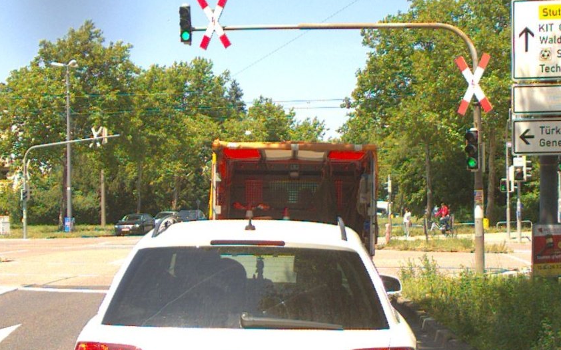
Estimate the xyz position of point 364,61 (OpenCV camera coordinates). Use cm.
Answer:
(536, -690, 6917)

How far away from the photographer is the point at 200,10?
2550 cm

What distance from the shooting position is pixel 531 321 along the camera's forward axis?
1060 cm

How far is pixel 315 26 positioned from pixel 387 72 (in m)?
44.2

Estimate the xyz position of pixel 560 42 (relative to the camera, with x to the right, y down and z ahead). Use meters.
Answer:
(4.78, -2.15, 18.57)

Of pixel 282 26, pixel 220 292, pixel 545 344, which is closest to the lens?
pixel 220 292

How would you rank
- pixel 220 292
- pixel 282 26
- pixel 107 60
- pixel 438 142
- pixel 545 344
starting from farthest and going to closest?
pixel 107 60
pixel 438 142
pixel 282 26
pixel 545 344
pixel 220 292

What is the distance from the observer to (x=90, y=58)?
7662cm

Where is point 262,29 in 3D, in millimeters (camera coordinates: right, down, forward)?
(-432, -3268, 25476)

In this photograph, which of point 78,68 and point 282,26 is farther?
point 78,68

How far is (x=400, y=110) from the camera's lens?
62.1 metres

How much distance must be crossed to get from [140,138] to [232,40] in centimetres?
5477

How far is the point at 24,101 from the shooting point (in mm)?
72193

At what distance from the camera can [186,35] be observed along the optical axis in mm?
25815

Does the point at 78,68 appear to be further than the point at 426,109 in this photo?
Yes

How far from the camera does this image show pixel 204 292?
6.22 meters

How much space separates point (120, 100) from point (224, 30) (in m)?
52.5

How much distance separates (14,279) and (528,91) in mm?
11718

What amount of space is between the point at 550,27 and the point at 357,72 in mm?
50567

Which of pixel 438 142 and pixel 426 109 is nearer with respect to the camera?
pixel 426 109

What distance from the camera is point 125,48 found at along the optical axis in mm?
77310

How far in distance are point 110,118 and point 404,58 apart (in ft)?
69.8

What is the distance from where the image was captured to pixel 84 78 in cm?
7759
